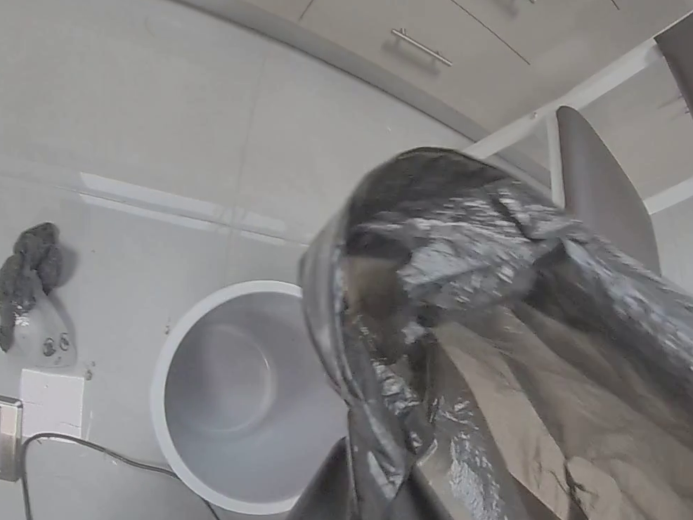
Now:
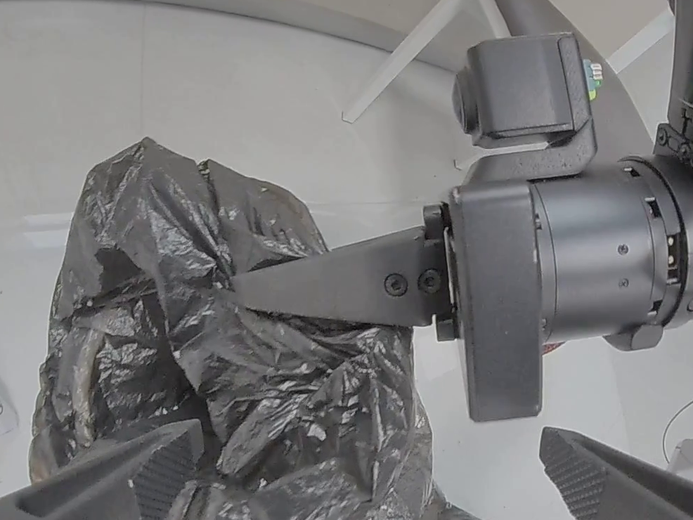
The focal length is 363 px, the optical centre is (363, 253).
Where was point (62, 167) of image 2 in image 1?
[172, 164]
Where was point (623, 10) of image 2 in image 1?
[679, 149]
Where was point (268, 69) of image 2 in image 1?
[358, 127]
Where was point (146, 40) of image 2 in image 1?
[265, 73]
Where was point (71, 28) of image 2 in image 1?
[204, 42]
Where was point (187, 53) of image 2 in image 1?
[295, 95]
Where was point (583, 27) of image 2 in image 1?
[639, 155]
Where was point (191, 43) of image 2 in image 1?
[301, 87]
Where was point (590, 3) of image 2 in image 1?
[650, 138]
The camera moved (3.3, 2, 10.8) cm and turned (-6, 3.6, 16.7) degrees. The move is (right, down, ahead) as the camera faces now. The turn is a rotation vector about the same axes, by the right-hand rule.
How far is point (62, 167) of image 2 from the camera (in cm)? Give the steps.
In image 1: (172, 164)
Lens distortion: too large to triangulate
Estimated depth ≈ 42.1 cm
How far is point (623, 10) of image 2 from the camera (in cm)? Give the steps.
In image 1: (679, 149)
Lens distortion: too large to triangulate
Estimated depth ≈ 77.8 cm
